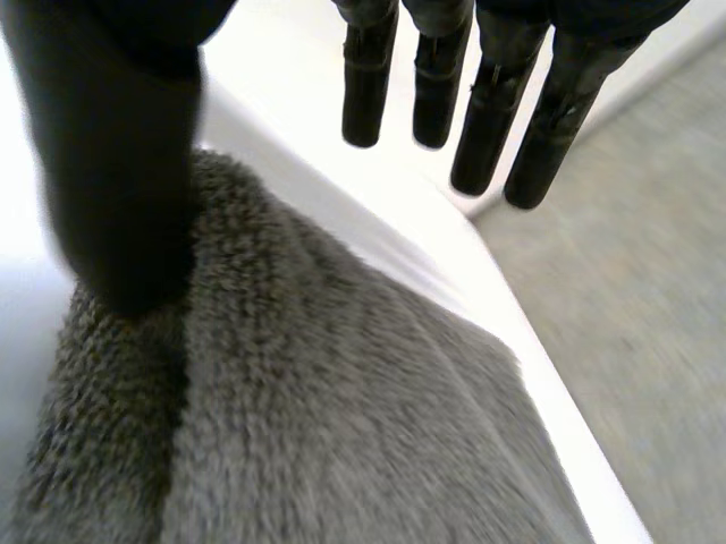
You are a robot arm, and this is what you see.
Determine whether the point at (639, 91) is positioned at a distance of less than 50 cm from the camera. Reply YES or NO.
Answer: NO
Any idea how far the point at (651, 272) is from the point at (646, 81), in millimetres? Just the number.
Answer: 343
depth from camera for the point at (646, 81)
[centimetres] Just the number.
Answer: 73.0
